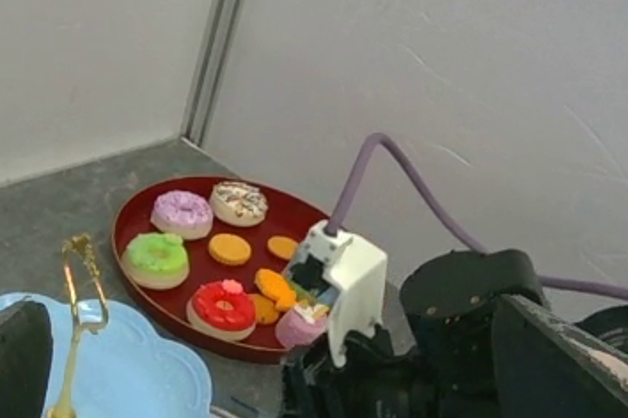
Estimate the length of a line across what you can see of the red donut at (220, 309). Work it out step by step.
Real span ≈ 6.5 cm
Opposite edges: (188, 309), (254, 309)
Apparent span = 254 − 188 = 66 px
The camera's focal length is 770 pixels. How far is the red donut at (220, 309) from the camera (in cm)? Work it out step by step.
Distance from the camera = focal length × real span ÷ apparent span = 770 × 6.5 ÷ 66 = 75.8 cm
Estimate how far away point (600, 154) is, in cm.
76.6
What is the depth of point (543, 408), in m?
0.12
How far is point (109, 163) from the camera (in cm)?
96.1
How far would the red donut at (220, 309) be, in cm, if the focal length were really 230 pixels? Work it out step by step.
Distance from the camera = focal length × real span ÷ apparent span = 230 × 6.5 ÷ 66 = 22.7 cm
